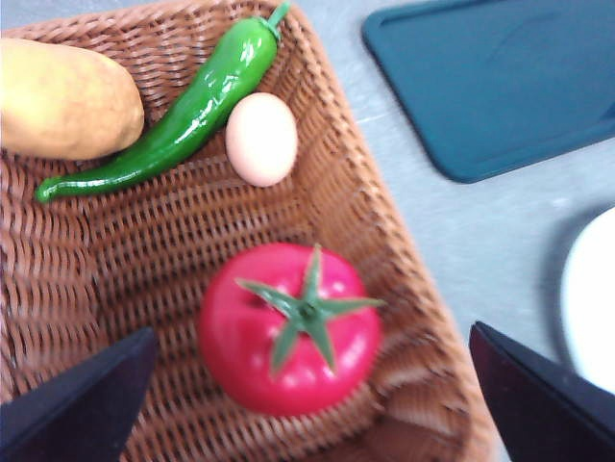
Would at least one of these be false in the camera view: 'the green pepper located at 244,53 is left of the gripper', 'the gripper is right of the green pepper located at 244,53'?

No.

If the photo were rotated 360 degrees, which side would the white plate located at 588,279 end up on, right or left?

Right.

